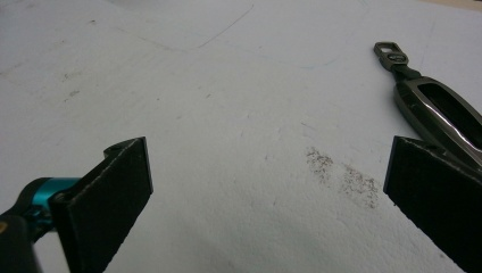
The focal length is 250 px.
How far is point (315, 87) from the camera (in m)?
0.22
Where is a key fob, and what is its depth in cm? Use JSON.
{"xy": [437, 112], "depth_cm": 16.9}
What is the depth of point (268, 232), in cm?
14.0
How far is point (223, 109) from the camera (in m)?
0.20
